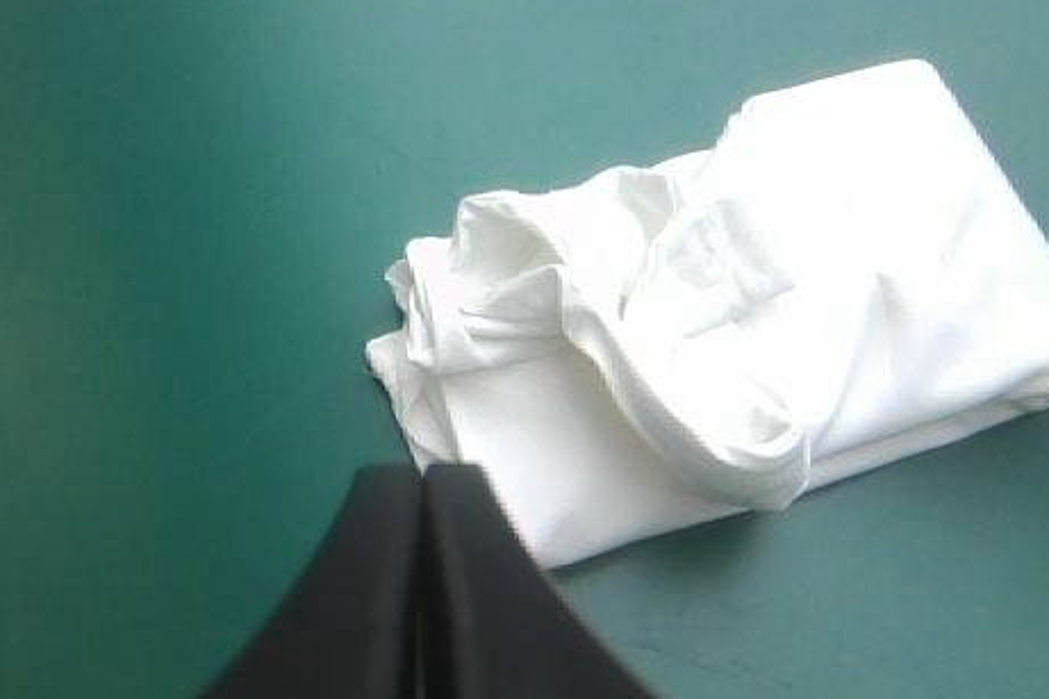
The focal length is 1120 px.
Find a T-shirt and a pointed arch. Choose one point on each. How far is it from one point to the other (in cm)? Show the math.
T-shirt: pixel (770, 329), depth: about 43.9 cm
Pointed arch: pixel (713, 406), depth: about 40.9 cm
Gap in the image plane: about 4.0 cm
Depth gap = 43.9 - 40.9 = 3.0 cm
Straight-line distance = sqrt(gap in the image plane^2 + depth gap^2) = sqrt(4.0^2 + 3.0^2) = 5.0 cm
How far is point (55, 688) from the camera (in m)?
0.43
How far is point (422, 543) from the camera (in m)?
0.10
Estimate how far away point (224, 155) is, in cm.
53.4
